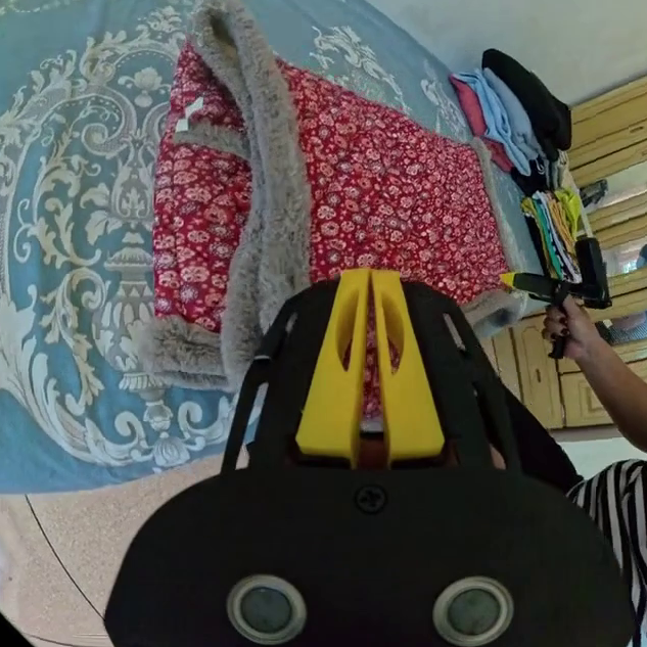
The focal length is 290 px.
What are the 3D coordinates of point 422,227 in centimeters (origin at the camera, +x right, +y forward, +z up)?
(11.1, 30.0, 10.9)

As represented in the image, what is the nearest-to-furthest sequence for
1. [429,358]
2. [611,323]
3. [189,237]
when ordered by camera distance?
1. [429,358]
2. [189,237]
3. [611,323]

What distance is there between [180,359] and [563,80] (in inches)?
70.42

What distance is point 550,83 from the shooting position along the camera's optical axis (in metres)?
0.764

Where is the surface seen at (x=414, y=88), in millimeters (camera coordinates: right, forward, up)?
(207, 533, 581)

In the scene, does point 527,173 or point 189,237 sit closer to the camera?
point 189,237

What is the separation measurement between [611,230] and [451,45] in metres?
1.250

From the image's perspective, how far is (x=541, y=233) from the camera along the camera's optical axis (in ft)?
2.819

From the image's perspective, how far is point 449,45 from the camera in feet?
2.118

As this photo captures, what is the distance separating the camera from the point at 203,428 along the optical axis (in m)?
0.211

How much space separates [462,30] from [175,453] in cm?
129.3

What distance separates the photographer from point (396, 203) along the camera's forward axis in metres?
0.277

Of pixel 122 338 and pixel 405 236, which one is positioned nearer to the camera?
pixel 122 338

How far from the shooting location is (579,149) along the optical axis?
0.937 m

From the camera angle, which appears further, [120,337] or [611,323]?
[611,323]

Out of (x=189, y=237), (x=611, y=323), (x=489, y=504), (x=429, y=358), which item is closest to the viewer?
(x=489, y=504)

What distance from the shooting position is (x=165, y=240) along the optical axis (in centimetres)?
18.4

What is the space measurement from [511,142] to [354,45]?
1.952ft

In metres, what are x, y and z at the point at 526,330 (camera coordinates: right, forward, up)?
(1.229, 1.472, -0.079)

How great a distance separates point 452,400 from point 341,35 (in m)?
0.682

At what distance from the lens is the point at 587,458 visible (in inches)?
46.73

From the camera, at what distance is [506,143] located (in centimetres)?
65.7

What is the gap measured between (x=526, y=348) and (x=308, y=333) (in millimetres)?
1881
